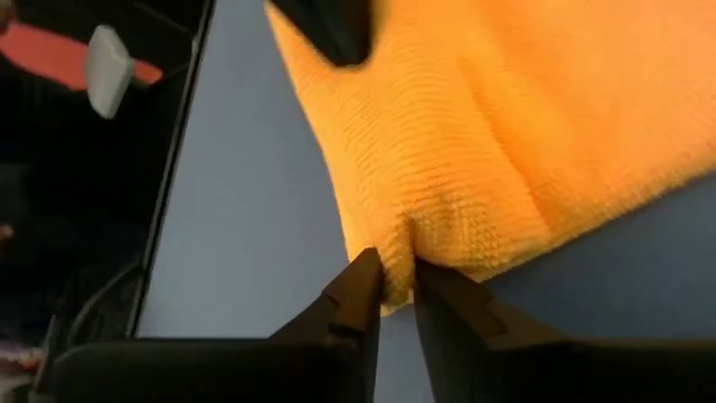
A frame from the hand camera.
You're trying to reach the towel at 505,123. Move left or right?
Right
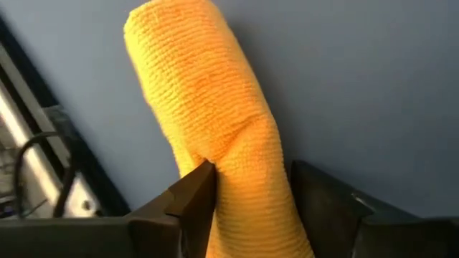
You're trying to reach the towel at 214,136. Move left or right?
Left
